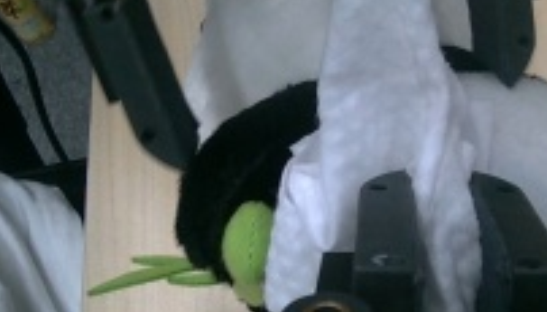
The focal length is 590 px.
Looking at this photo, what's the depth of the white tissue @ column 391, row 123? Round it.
4 inches

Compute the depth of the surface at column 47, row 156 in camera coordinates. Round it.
45 inches

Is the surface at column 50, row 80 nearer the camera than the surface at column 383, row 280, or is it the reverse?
the surface at column 383, row 280

